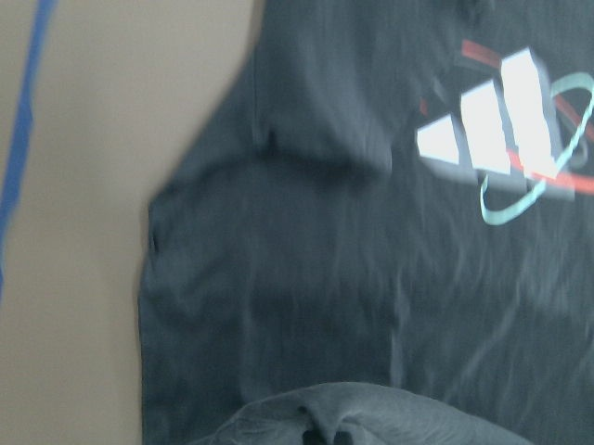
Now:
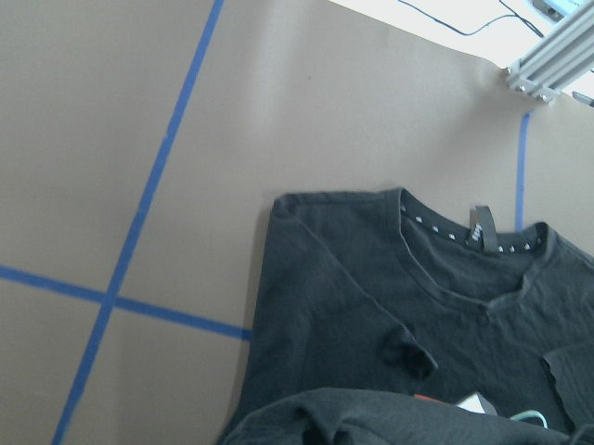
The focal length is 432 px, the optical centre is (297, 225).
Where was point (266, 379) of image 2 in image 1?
[292, 16]
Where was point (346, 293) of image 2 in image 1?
out of view
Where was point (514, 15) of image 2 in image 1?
out of view
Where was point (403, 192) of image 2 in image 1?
out of view
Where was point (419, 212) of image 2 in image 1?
out of view
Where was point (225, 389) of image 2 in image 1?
[240, 29]
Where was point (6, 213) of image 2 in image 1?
out of view
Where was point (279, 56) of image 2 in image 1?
out of view
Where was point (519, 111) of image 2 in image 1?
out of view
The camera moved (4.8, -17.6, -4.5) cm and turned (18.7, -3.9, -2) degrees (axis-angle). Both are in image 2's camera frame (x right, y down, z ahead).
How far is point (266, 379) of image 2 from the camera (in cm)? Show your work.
In image 1: (292, 16)
Lens distortion: small
With the camera's turn undone = (292, 16) rotated by (-18.7, 3.9, 2) degrees = (325, 171)
Disparity in y = 171 - 379 = -208 px
Pixels from centre = 171 - 225 = -54 px
Depth = (focal length × move down - pixels from centre × move ahead) / disparity = (432 × (-17.6) - (-54) × (-4.5)) / (-208) = (-7603.2 - 243) / (-208) = -7846.2 / (-208) = 37.7 cm
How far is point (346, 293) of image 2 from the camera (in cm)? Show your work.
In image 1: out of view, so can't triangulate
Estimated depth ≈ 41.3 cm
